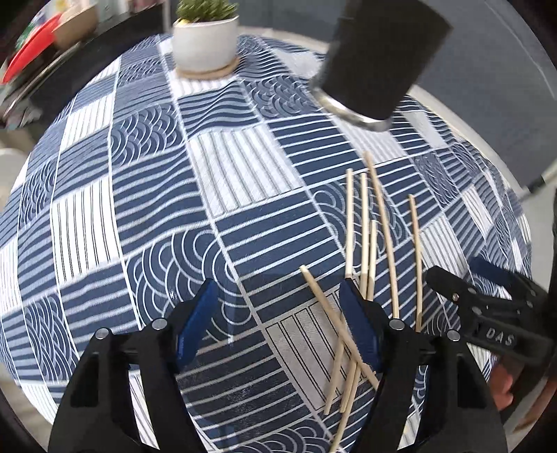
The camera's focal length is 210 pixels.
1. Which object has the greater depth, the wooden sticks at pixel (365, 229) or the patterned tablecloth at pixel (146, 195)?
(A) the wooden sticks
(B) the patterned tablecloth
(A)
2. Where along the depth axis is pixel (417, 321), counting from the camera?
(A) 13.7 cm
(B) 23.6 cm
(A)
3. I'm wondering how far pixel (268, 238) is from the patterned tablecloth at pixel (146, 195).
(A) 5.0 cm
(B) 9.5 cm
(B)
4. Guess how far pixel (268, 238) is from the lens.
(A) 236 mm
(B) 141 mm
(B)
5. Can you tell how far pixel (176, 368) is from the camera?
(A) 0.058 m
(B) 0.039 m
(A)
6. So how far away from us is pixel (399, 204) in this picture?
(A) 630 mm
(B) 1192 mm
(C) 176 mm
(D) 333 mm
(C)
